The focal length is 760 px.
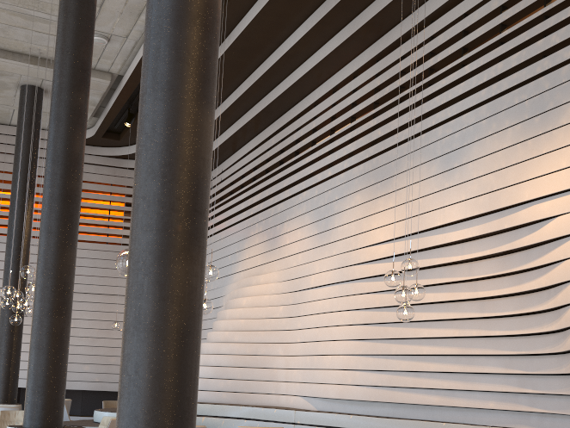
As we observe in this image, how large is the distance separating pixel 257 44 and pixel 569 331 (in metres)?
6.23

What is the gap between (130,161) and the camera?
53.8 ft

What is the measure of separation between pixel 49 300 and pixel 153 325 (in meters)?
4.42

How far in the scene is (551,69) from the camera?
6441mm

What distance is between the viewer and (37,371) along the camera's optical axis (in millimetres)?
7409

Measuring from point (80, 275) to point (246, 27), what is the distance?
25.3 ft

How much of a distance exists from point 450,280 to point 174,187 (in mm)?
4590

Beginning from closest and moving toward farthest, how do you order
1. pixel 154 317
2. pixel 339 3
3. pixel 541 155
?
pixel 154 317
pixel 541 155
pixel 339 3

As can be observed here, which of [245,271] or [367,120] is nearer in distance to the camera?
[367,120]

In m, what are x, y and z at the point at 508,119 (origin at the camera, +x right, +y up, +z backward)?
(1.99, 0.84, -6.80)

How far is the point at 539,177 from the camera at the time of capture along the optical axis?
6.30 meters

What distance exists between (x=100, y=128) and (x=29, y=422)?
8.68 m

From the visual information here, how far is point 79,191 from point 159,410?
4914mm

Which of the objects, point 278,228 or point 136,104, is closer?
point 278,228

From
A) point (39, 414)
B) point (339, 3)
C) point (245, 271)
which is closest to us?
point (39, 414)

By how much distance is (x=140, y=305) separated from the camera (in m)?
3.53

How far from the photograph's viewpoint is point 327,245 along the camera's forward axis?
982cm

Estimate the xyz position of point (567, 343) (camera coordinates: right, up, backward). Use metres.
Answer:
(2.31, -1.05, -6.02)

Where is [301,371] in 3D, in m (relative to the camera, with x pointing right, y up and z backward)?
(0.22, -2.11, -10.02)

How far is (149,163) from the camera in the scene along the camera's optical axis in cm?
368

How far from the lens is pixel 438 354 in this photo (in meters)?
7.87

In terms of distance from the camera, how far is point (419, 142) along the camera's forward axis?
320 inches

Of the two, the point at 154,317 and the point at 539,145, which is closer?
the point at 154,317
